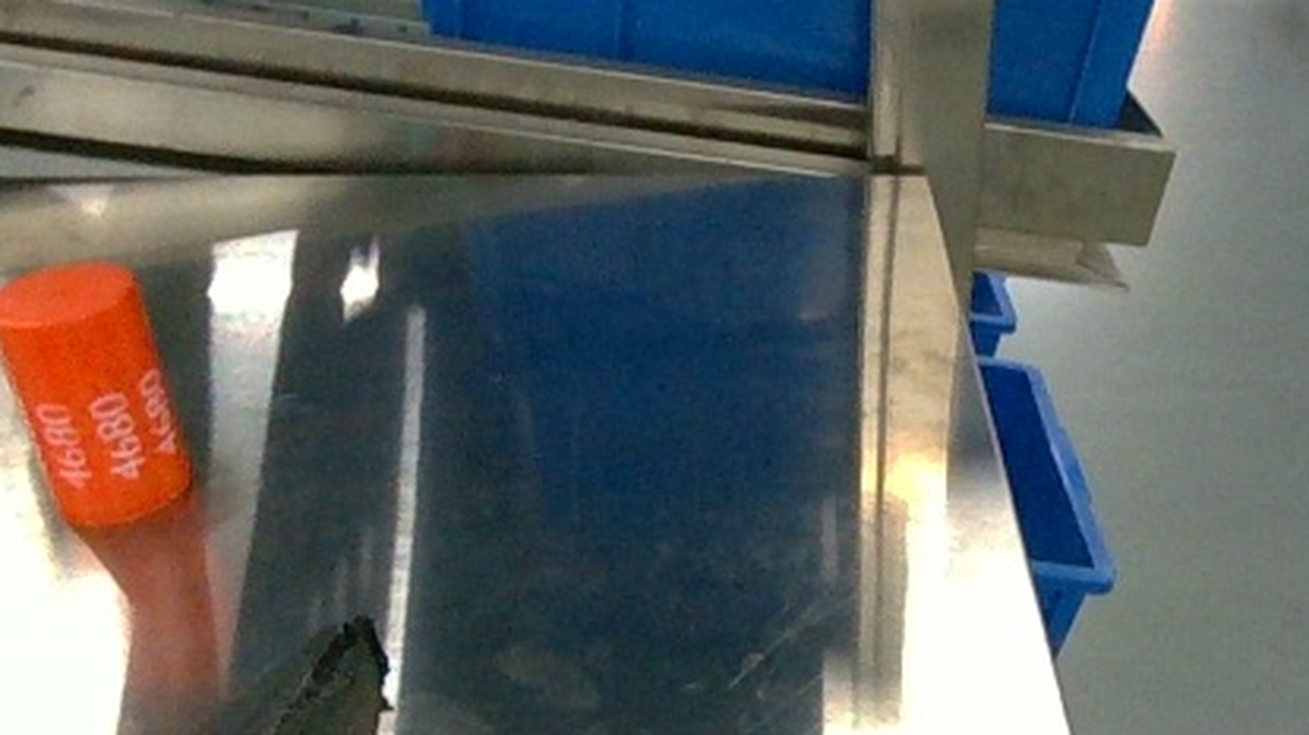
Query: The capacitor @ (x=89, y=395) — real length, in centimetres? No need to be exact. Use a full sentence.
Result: The physical length of the capacitor @ (x=89, y=395) comes to roughly 9 centimetres.
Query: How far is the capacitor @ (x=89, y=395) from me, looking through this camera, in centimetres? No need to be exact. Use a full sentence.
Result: The z-distance from the camera to the capacitor @ (x=89, y=395) is 42 centimetres.
